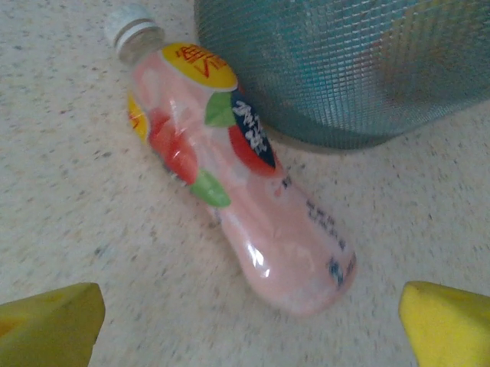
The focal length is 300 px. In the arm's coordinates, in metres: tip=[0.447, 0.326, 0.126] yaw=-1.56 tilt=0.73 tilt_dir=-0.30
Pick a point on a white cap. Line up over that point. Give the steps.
White cap: at (132, 18)
Going straight down, the gripper lands at: (204, 276)
Offset right in the image ≈ -0.051 m
Offset up in the image ≈ 0.146 m
Image right, in the arm's axes = (cos(yaw), sin(yaw)) = (cos(-1.56), sin(-1.56)) = (0.011, -1.000)
Image up, in the arm's axes = (-sin(yaw), cos(yaw)) = (1.000, 0.011)
Move = offset right * image right + offset up * image up = -0.051 * (0.011, -1.000) + 0.146 * (1.000, 0.011) = (0.145, 0.053) m
New position = tip + move = (0.447, 0.326) + (0.145, 0.053) = (0.592, 0.379) m
Length of the move = sqrt(0.145^2 + 0.053^2) = 0.154 m
Lined up already (within 0.02 m)? 0.154 >= 0.02, so no
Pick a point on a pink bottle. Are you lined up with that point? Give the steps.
Pink bottle: at (191, 111)
Going straight down, the gripper lands at: (204, 276)
Offset right in the image ≈ -0.016 m
Offset up in the image ≈ 0.085 m
Image right, in the arm's axes = (cos(yaw), sin(yaw)) = (cos(-1.56), sin(-1.56)) = (0.011, -1.000)
Image up, in the arm's axes = (-sin(yaw), cos(yaw)) = (1.000, 0.011)
Move = offset right * image right + offset up * image up = -0.016 * (0.011, -1.000) + 0.085 * (1.000, 0.011) = (0.085, 0.017) m
New position = tip + move = (0.447, 0.326) + (0.085, 0.017) = (0.532, 0.343) m
Length of the move = sqrt(0.085^2 + 0.017^2) = 0.087 m
Lined up (within 0.02 m)? 0.087 >= 0.02, so no
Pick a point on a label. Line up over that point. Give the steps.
Label: at (203, 66)
Going straight down, the gripper lands at: (204, 276)
Offset right in the image ≈ -0.012 m
Offset up in the image ≈ 0.111 m
Image right, in the arm's axes = (cos(yaw), sin(yaw)) = (cos(-1.56), sin(-1.56)) = (0.011, -1.000)
Image up, in the arm's axes = (-sin(yaw), cos(yaw)) = (1.000, 0.011)
Move = offset right * image right + offset up * image up = -0.012 * (0.011, -1.000) + 0.111 * (1.000, 0.011) = (0.111, 0.013) m
New position = tip + move = (0.447, 0.326) + (0.111, 0.013) = (0.558, 0.339) m
Length of the move = sqrt(0.111^2 + 0.013^2) = 0.112 m
Lined up already (within 0.02 m)? 0.112 >= 0.02, so no
